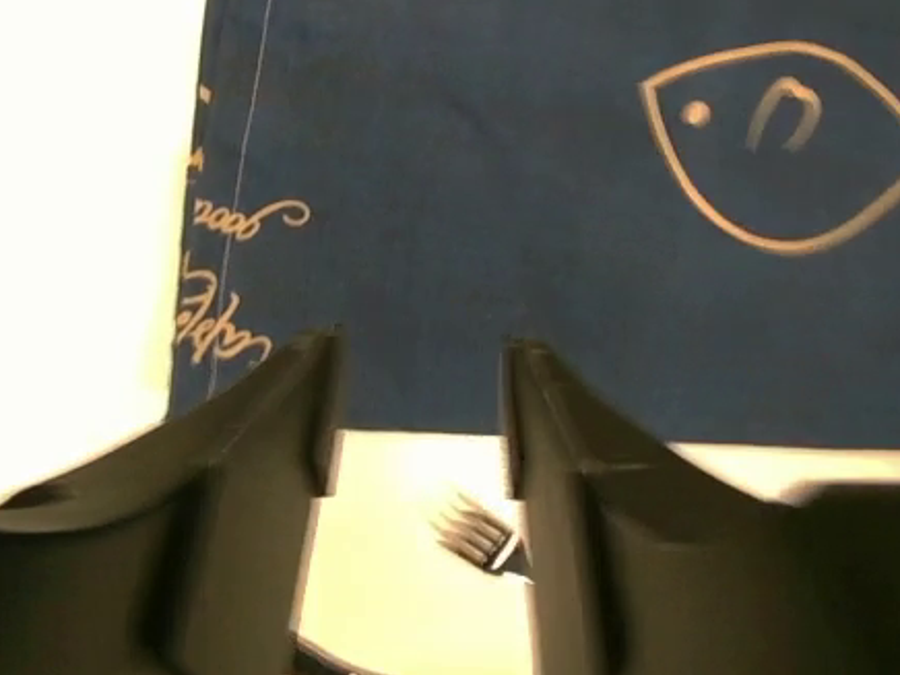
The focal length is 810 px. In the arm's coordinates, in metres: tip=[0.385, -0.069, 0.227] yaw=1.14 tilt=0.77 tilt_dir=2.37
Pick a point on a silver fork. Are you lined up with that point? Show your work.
Silver fork: pixel (475, 533)
Spot straight below the gripper: (284, 221)
Gap right in the image ≈ 0.092 m
Gap up in the image ≈ -0.162 m
Image right, in the arm's axes = (cos(yaw), sin(yaw)) = (cos(1.14), sin(1.14)) = (0.418, 0.909)
Image up, in the arm's axes = (-sin(yaw), cos(yaw)) = (-0.909, 0.418)
Move = gap right · image right + gap up · image up = 0.092 · (0.418, 0.909) + (-0.162) · (-0.909, 0.418) = (0.186, 0.016) m
Goal = tip + move = (0.385, -0.069) + (0.186, 0.016) = (0.571, -0.053) m
Length of the move = √(0.186² + 0.016²) = 0.187 m
Lined up (within 0.02 m)? 0.187 ≥ 0.02, so no
